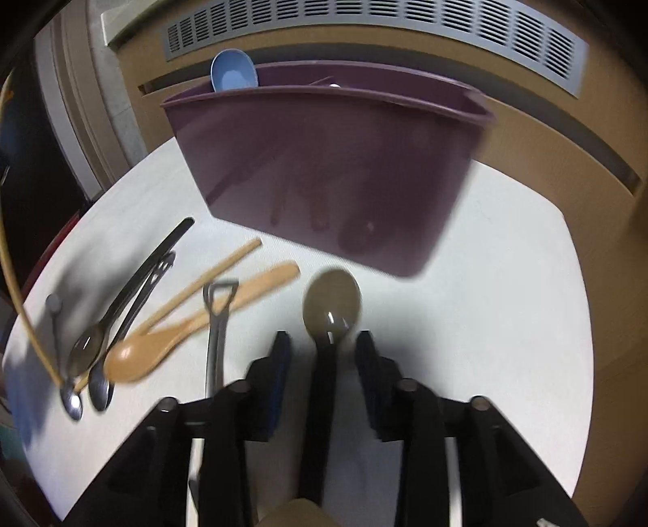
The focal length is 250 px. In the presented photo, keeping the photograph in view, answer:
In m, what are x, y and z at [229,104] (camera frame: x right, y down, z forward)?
(-0.043, -0.079, 0.090)

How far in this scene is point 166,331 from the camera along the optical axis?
0.401ft

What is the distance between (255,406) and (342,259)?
10.3 cm

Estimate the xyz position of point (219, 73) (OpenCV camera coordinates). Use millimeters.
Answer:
(-74, -146, 124)

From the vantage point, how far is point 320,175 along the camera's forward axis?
0.107 metres

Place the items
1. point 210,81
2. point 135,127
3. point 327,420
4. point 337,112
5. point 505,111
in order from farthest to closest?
1. point 135,127
2. point 505,111
3. point 210,81
4. point 327,420
5. point 337,112

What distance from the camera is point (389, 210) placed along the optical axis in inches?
4.17

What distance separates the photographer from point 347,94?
7.0 cm

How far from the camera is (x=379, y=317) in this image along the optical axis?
132 mm

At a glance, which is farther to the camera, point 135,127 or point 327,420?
point 135,127

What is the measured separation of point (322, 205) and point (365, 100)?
60 mm

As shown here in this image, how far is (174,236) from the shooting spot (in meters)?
0.175

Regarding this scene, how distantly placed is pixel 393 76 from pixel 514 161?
0.647ft

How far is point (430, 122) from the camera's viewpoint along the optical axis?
66 millimetres

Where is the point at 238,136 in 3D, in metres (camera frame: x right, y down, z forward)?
(-0.042, -0.069, 0.105)

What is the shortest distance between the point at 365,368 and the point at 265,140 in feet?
0.355

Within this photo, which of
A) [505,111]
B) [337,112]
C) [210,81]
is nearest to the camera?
[337,112]

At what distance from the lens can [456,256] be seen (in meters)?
0.153

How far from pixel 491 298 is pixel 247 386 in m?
0.148

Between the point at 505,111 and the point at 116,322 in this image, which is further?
the point at 505,111

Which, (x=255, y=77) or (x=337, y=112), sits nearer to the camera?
(x=337, y=112)

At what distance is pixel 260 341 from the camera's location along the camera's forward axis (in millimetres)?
127

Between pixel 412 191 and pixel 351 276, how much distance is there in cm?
6.3
